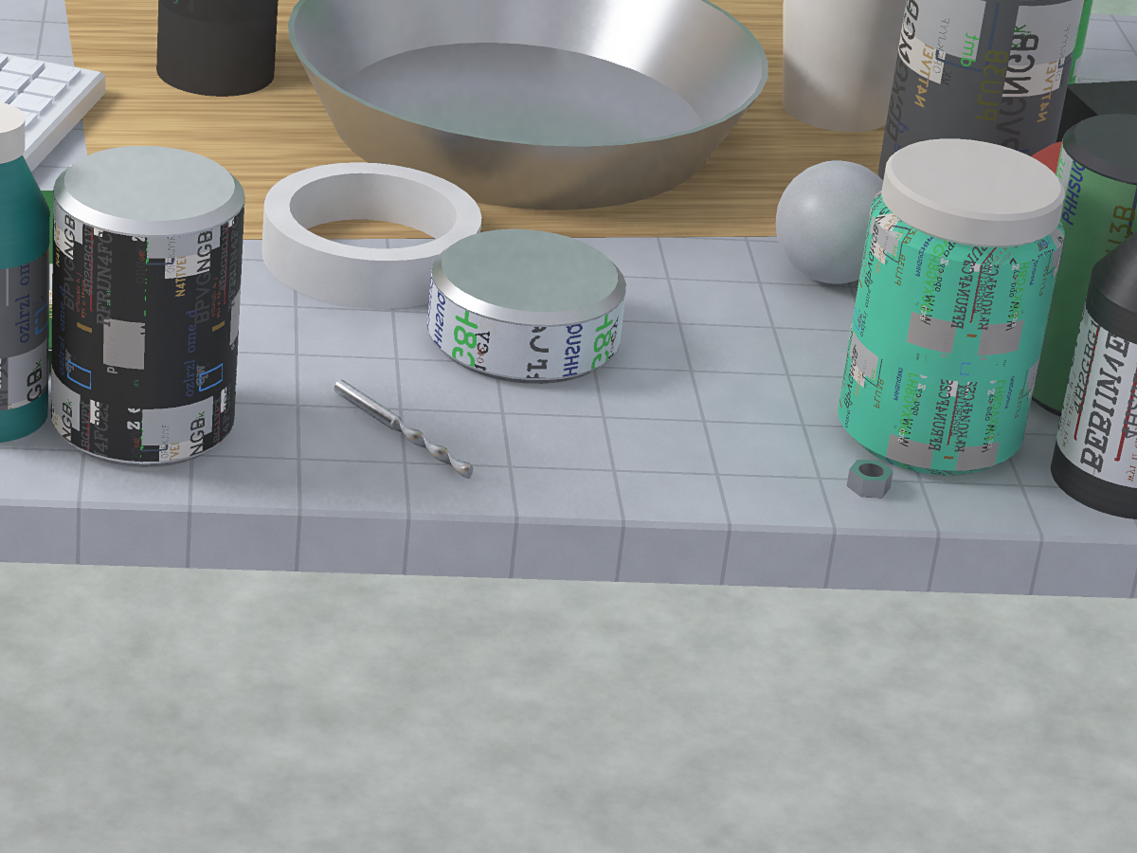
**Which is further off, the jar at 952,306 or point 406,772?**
Point 406,772

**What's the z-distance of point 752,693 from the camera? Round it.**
262 centimeters

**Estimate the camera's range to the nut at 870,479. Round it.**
121 centimeters

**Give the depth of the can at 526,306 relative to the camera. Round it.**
125 centimeters

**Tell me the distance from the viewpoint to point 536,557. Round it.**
119 centimeters

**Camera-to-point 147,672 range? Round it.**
256 centimeters

